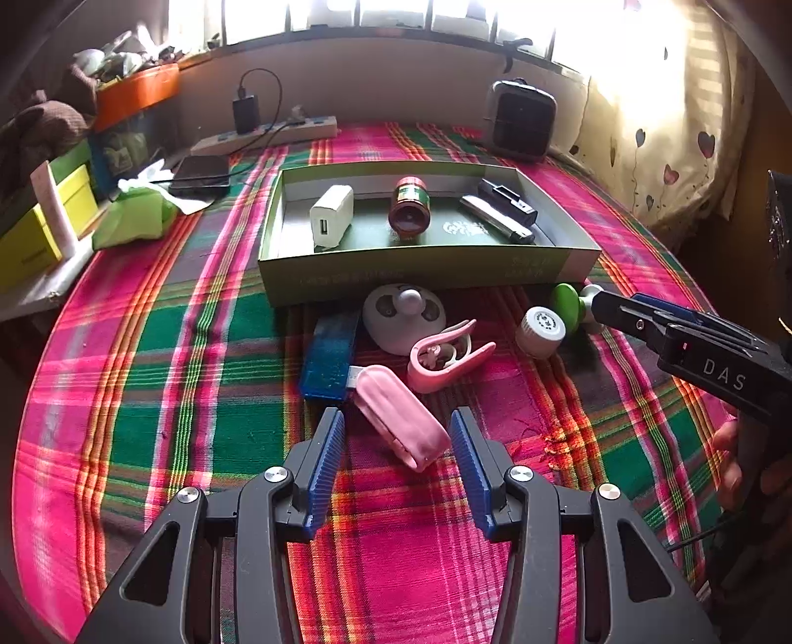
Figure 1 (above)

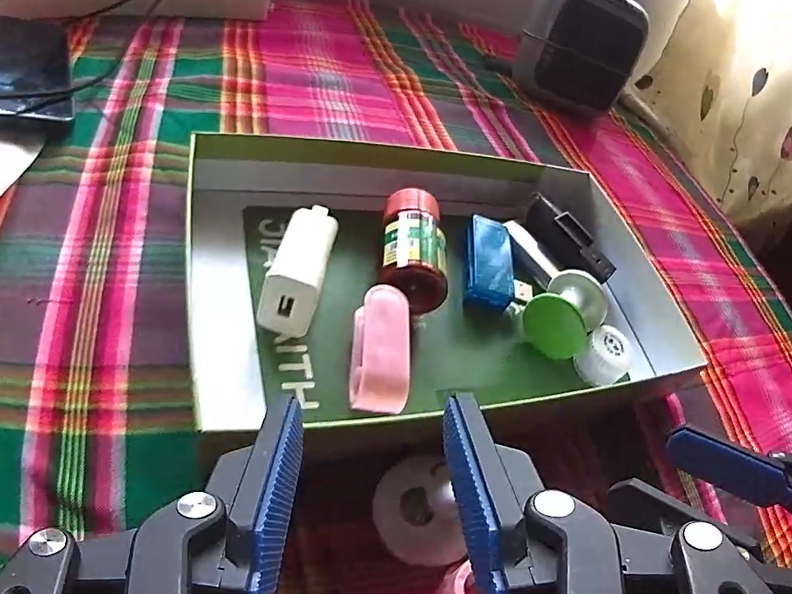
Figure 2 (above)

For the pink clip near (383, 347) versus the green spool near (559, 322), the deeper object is the green spool.
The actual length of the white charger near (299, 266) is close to 2.1 inches.
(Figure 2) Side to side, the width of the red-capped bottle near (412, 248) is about 1.1 inches.
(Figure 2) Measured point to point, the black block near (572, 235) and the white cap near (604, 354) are 3.0 inches apart.
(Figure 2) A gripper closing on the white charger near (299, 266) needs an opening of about 0.8 inches.
